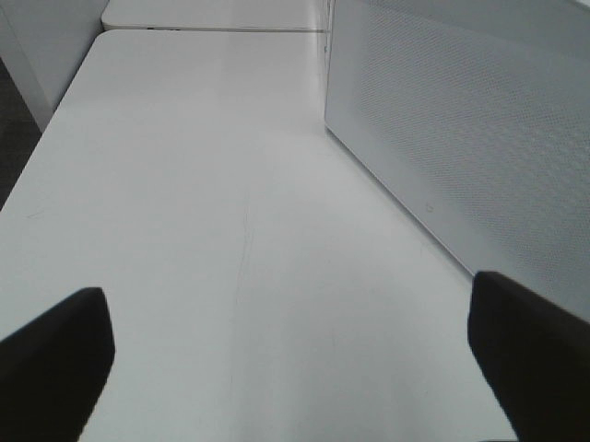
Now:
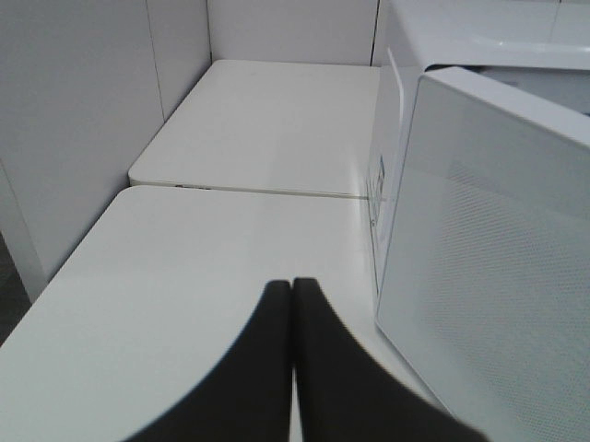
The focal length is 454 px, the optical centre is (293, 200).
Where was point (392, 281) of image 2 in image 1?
[334, 84]
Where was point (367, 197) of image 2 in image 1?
[323, 30]
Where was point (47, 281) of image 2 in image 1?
[52, 111]
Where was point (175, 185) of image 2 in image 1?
[147, 28]
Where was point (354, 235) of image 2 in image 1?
[310, 62]
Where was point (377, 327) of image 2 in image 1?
[327, 128]
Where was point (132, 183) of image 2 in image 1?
[106, 28]
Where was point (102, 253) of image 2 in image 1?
[94, 87]
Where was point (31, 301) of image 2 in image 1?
[41, 130]
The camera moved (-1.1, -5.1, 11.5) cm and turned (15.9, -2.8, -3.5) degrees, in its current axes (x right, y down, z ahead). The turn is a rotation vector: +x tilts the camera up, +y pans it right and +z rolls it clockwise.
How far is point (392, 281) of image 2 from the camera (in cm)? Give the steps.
Match in image 1: (334, 84)
Lens distortion: small
With the camera's turn undone = (334, 84) rotated by (-15.9, 2.8, 3.5) degrees = (358, 215)
Shift in y = 215 - 281 = -66 px
Pixels from centre = 215 - 200 = 15 px
Depth = (focal length × move down - pixels from centre × move ahead) / shift = (454 × (-5.1) - 15 × 11.5) / (-66) = (-2315.4 - 172.5) / (-66) = -2487.9 / (-66) = 37.7 cm
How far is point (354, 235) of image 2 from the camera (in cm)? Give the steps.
Match in image 1: (310, 62)
Lens distortion: small
With the camera's turn undone = (310, 62) rotated by (-15.9, 2.8, 3.5) degrees = (335, 194)
Shift in y = 194 - 235 = -41 px
Pixels from centre = 194 - 200 = -6 px
Depth = (focal length × move down - pixels from centre × move ahead) / shift = (454 × (-5.1) - (-6) × 11.5) / (-41) = (-2315.4 - (-69)) / (-41) = -2246.4 / (-41) = 54.8 cm
